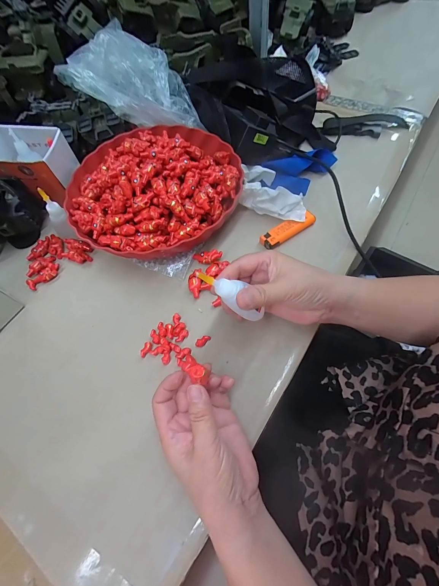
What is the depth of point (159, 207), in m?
0.349
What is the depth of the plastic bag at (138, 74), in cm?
42.0
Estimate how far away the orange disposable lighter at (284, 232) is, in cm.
37.6
